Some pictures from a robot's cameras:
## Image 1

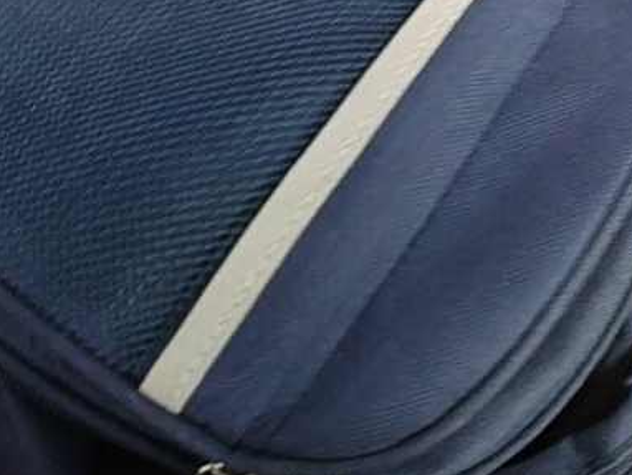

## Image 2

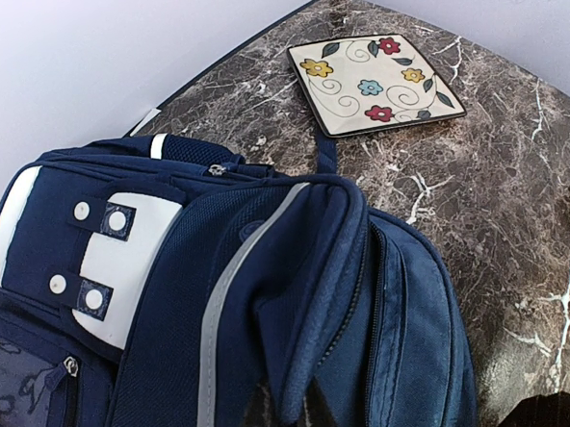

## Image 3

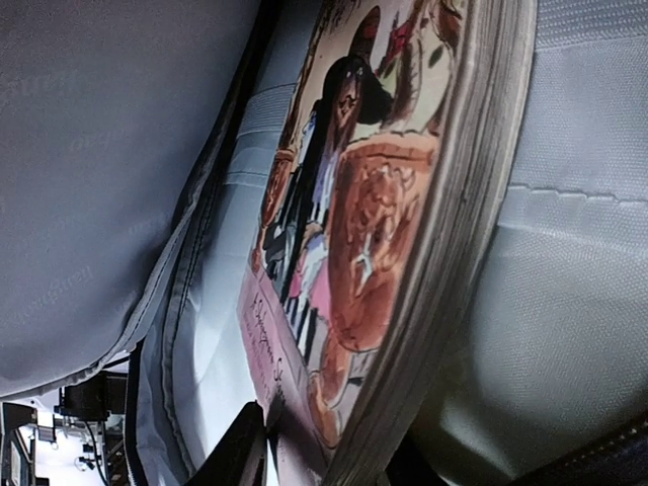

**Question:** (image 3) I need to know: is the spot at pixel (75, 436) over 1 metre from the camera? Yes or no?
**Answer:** yes

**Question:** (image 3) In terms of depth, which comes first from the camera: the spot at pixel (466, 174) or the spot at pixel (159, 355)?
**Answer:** the spot at pixel (466, 174)

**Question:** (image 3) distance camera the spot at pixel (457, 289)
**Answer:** 0.056 metres

